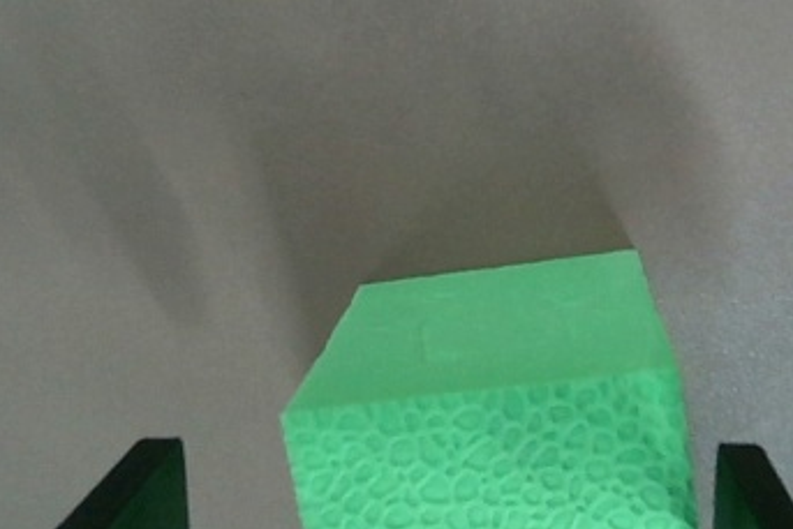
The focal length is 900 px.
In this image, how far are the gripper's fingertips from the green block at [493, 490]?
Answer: 36 mm.
